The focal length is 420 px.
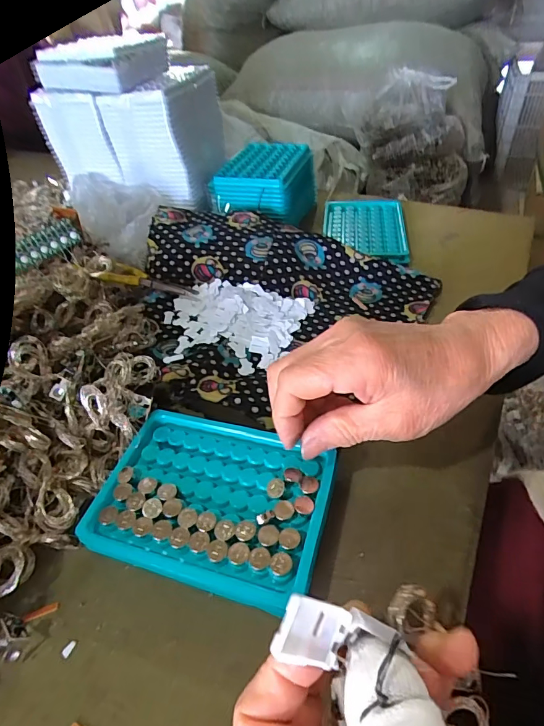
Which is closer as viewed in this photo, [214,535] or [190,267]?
[214,535]

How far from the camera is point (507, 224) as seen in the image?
1.686 feet

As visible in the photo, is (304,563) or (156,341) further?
(156,341)

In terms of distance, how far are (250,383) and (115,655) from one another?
0.18 m

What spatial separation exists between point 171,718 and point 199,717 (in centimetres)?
1.3

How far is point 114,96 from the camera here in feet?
1.48

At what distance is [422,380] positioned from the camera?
213 millimetres

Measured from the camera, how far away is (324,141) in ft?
5.85

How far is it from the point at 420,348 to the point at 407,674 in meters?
0.14

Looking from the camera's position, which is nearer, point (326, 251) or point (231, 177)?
point (326, 251)

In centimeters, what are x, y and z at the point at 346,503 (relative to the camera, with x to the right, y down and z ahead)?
(4.7, 8.8, 26.8)

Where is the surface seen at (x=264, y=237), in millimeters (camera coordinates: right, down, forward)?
(-7, -129, 436)

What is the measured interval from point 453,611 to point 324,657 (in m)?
0.11

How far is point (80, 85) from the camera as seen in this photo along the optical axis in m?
0.46

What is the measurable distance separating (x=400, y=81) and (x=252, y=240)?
144.6 cm

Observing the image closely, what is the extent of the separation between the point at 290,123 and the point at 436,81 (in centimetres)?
65.2

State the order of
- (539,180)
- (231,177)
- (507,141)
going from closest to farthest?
1. (231,177)
2. (539,180)
3. (507,141)

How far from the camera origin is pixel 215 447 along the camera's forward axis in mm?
280

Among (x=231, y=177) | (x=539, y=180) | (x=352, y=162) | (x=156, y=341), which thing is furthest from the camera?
(x=352, y=162)

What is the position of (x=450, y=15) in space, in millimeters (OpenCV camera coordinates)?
(919, -1785, 2177)

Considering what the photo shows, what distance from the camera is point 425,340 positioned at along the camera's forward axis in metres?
0.22

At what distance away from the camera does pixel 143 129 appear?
0.46m

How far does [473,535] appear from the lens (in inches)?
9.77
